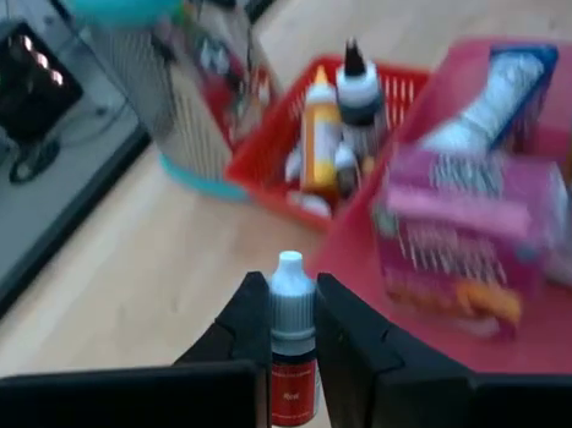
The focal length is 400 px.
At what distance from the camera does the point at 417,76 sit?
32.7 centimetres

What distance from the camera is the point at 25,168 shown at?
2.13 m

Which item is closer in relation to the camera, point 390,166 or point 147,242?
point 390,166

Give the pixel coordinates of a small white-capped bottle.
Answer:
(288, 325)

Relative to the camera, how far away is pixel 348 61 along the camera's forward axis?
0.878ft

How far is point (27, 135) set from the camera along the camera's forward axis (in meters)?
2.24

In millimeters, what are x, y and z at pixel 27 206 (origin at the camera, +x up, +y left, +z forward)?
(41, 1339, 1944)

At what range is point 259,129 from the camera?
33.8 cm

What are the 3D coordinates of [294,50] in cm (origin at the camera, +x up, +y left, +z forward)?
(20.0, -1.0, 48.8)

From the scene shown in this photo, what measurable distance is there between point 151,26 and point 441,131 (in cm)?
19.7

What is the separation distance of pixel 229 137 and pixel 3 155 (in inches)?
101.66

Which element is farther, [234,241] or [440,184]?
[234,241]

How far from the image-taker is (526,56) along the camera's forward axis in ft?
0.89

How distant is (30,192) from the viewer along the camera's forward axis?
78.52 inches

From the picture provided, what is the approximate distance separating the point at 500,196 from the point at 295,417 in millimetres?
133

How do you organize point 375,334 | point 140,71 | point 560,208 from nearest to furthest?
point 375,334 → point 560,208 → point 140,71

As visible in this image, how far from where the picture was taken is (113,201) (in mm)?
430

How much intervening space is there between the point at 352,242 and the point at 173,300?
0.552ft
